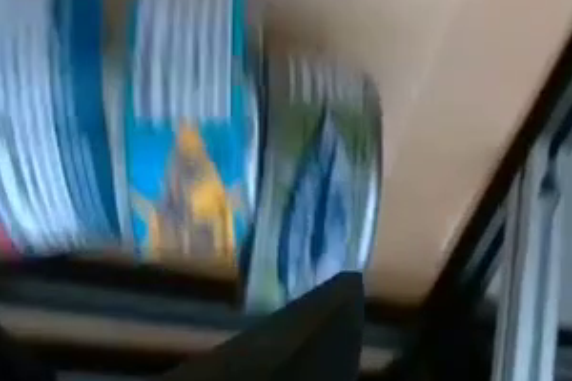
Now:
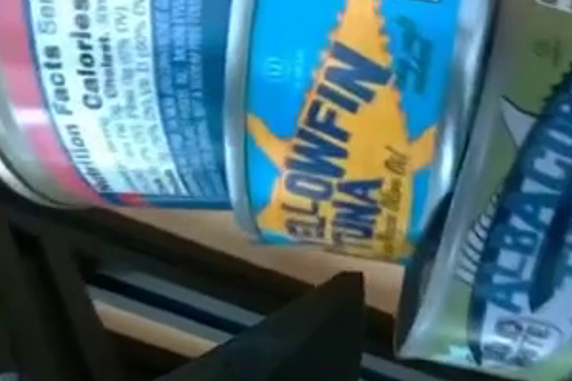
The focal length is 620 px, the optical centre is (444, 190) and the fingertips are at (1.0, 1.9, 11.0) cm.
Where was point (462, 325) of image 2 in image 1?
[276, 283]
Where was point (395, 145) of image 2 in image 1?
[220, 202]
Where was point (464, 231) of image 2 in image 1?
[273, 237]
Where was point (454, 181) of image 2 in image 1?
[256, 213]
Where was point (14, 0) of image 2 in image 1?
out of view
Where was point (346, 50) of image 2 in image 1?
[183, 157]
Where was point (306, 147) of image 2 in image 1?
[169, 214]
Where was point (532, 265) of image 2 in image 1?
[309, 244]
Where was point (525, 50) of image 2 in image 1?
[286, 128]
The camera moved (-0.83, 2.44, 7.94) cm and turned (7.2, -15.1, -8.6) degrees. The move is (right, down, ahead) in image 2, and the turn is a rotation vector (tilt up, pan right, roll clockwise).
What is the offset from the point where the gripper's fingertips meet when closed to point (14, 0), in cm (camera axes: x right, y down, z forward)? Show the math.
Same point in image 1: out of view, so can't triangulate
Depth by eye ≈ 9.0 cm
Right of the camera = (x - centre x) * depth / focal length = (14 - 444) * 9.0 / 620 = -6.2 cm
Down from the camera = (y - centre y) * depth / focal length = (0 - 190) * 9.0 / 620 = -2.8 cm
Offset = (right, down, depth) - fingertips = (-6.2, -2.8, 9.0) - (1.0, 1.9, 11.0) = (-7.2, -4.7, -2.0) cm
Would closing now pinch that exact spot? no
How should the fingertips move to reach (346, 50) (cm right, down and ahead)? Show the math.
Same point in image 1: (183, 157)
Lens distortion: small
With the camera's turn undone = (183, 157) rotated by (-7.2, 15.1, 8.6) degrees = (361, 211)
Parallax in y = 211 - 50 = 161 px
Pixels from centre = 211 - 190 = 21 px
Depth = (focal length * move down - pixels from centre * move ahead) / parallax = (620 * 2.44 - 21 * 7.94) / 161 = (1512.8 - 166.74) / 161 = 1346.06 / 161 = 8.4 cm
Right of the camera = (x - centre x) * depth / focal length = (346 - 444) * 8.4 / 620 = -1.3 cm
Down from the camera = (y - centre y) * depth / focal length = (50 - 190) * 8.4 / 620 = -1.9 cm
Offset = (right, down, depth) - fingertips = (-1.3, -1.9, 8.4) - (1.0, 1.9, 11.0) = (-2.3, -3.8, -2.6) cm
Would closing now pinch that exact spot? no
